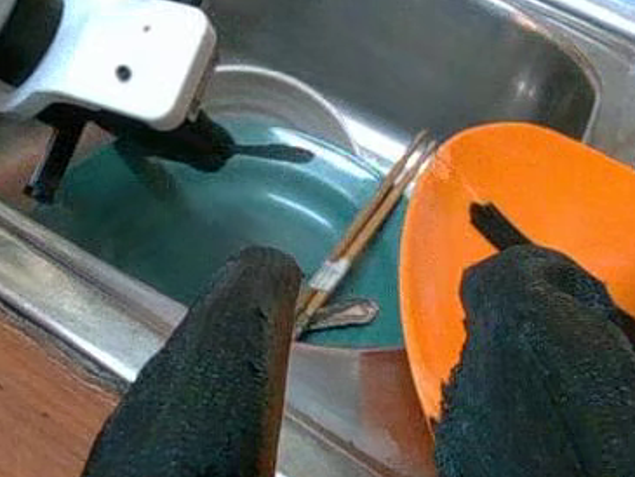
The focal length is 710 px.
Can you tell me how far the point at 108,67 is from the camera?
27.5 centimetres

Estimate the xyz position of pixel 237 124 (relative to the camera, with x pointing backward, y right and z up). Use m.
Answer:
(-0.463, -0.054, 0.076)

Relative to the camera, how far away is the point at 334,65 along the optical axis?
0.561m

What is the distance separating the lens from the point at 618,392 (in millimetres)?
67

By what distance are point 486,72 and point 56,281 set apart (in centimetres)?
38.1

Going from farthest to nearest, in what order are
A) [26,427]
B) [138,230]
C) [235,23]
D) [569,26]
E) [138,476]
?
[235,23], [569,26], [138,230], [26,427], [138,476]

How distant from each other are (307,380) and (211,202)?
259 millimetres

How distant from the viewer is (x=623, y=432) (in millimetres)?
63

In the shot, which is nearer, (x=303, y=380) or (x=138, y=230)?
(x=303, y=380)

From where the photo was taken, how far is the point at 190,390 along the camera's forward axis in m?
0.069

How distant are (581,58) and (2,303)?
388 millimetres

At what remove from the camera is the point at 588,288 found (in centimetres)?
9.2

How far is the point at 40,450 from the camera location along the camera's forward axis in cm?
17.2

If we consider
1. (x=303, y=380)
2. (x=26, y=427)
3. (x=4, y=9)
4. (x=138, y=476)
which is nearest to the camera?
(x=138, y=476)

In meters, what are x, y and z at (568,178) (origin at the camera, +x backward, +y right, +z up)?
(-0.297, 0.107, 0.026)

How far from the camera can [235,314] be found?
0.271 ft

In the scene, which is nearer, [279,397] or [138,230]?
[279,397]

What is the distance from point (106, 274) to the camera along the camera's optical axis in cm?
21.4

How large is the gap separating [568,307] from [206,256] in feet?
1.127

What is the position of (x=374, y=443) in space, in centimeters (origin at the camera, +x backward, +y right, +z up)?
(-19.2, 1.5, -5.5)

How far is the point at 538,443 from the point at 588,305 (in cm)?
2.3

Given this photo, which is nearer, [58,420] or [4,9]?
[58,420]
